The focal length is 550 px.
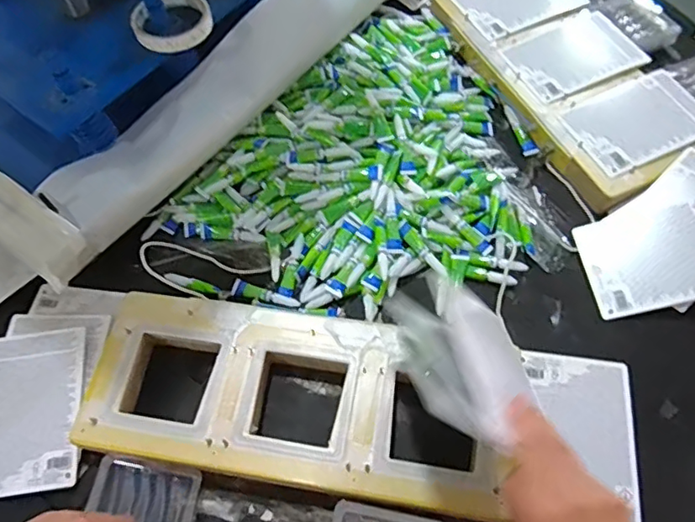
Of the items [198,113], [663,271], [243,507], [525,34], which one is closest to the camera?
[243,507]

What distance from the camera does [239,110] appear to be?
0.687 metres

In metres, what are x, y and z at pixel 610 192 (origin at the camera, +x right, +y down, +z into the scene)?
(0.307, -0.080, 0.644)

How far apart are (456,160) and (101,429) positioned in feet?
1.661

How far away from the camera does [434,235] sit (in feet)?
2.108

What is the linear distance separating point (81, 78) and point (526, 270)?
21.02 inches

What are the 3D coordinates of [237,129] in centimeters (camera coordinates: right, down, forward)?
(-13.9, -16.5, 69.3)

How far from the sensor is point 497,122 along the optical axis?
0.754 meters

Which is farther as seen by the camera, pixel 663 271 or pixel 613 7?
pixel 613 7

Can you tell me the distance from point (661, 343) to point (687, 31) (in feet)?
1.704

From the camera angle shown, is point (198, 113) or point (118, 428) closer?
point (118, 428)

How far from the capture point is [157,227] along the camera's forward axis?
26.58 inches

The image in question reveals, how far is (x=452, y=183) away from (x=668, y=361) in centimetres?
30.5

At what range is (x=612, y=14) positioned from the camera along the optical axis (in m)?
0.817

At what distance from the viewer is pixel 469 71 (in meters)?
0.786

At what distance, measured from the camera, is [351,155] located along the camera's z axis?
67.4 cm

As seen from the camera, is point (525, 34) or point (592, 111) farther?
point (525, 34)

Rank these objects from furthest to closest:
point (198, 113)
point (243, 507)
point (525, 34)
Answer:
1. point (525, 34)
2. point (198, 113)
3. point (243, 507)

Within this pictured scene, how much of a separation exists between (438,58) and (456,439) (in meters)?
0.522

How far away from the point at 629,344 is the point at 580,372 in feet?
0.218

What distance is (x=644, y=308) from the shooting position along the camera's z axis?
0.600 meters

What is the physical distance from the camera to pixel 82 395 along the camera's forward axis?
0.556 meters

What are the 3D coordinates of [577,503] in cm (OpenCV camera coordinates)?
(14.5, 15.3, 34.1)
